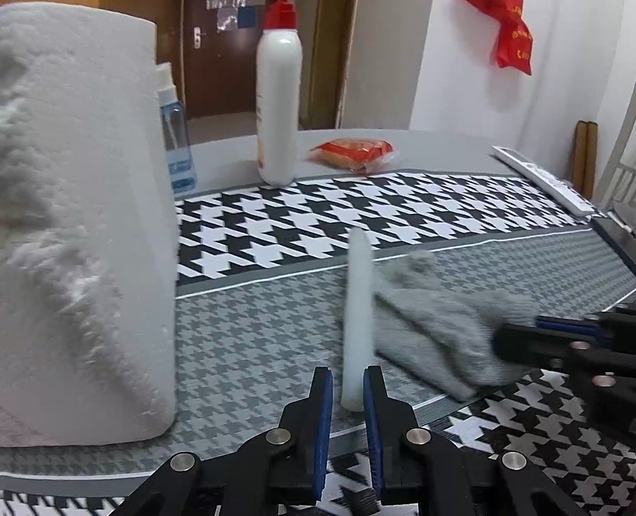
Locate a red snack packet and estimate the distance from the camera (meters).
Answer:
(351, 151), 0.315 meters

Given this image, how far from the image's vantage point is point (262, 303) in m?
0.180

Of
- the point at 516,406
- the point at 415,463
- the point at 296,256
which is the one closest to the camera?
the point at 415,463

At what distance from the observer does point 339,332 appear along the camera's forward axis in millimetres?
165

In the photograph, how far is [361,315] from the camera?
15.6cm

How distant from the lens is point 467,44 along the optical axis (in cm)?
102.9

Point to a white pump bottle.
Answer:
(278, 104)

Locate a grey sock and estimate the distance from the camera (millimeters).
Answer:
(441, 327), 139 millimeters

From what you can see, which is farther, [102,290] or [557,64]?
[557,64]

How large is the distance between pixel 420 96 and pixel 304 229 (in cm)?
124.3

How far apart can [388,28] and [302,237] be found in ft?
5.093

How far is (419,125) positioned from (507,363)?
1.364 m

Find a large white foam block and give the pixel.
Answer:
[49,225]

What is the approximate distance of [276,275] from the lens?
0.198m

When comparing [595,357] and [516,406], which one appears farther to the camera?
[516,406]

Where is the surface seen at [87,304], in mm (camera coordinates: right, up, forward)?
(-62, -10, 66)

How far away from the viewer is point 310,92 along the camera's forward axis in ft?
8.233

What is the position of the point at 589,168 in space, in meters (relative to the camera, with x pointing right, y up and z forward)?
(1.887, 0.726, 1.538)

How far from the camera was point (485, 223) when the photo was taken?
0.264 m

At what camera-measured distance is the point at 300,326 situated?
16.8 centimetres

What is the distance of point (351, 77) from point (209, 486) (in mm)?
2063

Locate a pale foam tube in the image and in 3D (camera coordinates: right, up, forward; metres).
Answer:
(358, 317), at (0.020, -0.030, 0.155)
